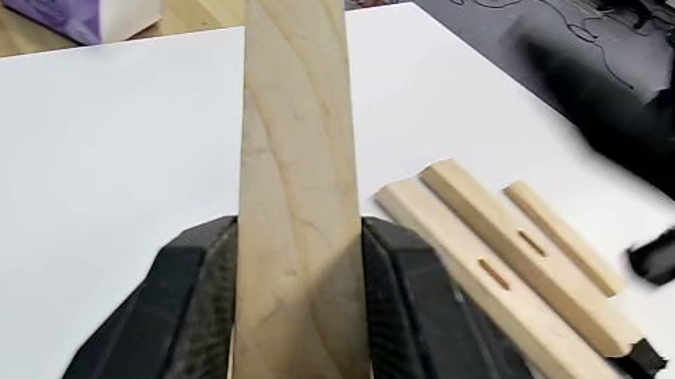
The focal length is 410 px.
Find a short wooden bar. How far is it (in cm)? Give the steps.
Location: (299, 173)
Endpoints: (241, 171), (355, 171)
Size in the image = 355 - 241 = 114 px
True size ~ 2.6 cm
Depth = focal length * true size / size in the image = 410 * 2.6 / 114 = 9.4 cm
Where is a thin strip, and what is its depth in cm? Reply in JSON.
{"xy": [557, 233], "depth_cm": 40.0}
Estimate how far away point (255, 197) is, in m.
0.09
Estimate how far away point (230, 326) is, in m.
0.08
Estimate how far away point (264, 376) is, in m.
0.08
